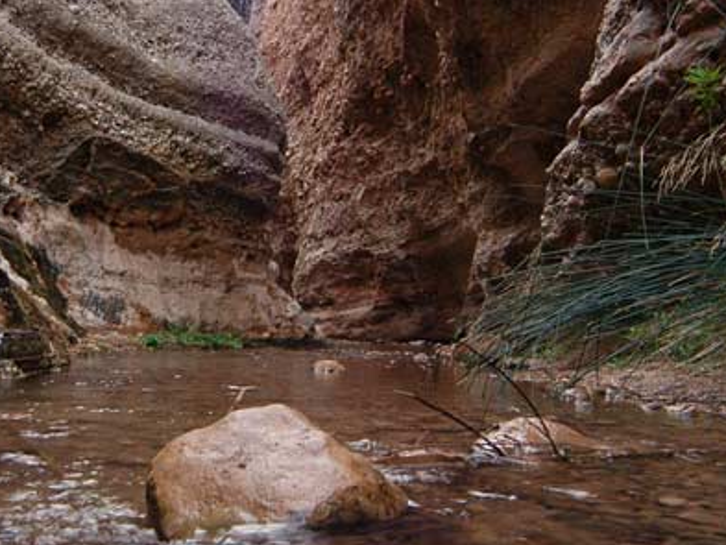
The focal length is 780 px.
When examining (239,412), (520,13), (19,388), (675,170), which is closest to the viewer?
(239,412)

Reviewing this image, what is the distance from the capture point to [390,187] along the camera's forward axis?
36.0 feet

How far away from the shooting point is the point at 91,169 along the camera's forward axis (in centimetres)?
843

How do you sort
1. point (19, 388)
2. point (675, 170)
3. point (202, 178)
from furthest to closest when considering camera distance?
point (202, 178) → point (675, 170) → point (19, 388)

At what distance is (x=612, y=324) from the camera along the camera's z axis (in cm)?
330

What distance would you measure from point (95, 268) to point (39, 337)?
484 centimetres

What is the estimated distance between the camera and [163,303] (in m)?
8.90

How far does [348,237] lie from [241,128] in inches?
94.5

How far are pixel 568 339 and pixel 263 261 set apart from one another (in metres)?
7.37

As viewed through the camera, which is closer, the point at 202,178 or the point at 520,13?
the point at 520,13

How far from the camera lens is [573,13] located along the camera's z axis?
287 inches

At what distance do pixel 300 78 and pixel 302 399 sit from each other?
40.1ft

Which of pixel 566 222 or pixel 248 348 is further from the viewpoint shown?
pixel 248 348

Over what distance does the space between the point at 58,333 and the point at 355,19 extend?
7.58 metres

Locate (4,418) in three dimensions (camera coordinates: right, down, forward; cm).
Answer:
(-101, 41, 210)

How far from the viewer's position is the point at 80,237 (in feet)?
26.9

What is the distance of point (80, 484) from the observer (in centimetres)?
137

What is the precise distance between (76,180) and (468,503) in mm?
7848

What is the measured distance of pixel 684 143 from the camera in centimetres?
412

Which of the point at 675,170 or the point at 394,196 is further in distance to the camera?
the point at 394,196

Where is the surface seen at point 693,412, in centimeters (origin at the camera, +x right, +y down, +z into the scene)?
(107, 47, 262)

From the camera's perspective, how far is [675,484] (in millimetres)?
1464

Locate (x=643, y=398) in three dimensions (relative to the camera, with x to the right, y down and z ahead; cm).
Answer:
(104, 48, 299)
